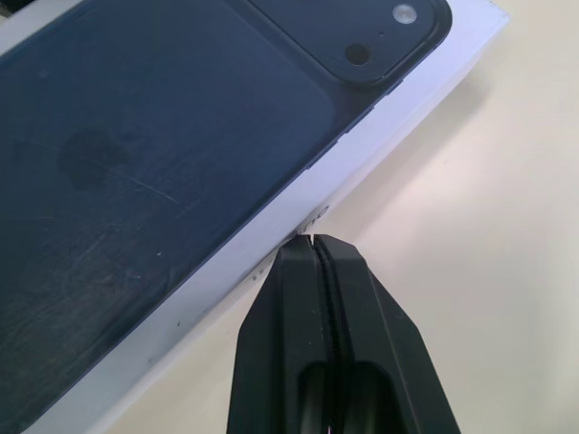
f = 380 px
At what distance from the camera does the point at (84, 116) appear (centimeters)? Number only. 9.0
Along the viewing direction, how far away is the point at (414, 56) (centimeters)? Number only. 10.0
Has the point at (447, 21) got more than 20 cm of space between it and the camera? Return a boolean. false
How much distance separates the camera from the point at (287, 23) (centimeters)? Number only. 10.0
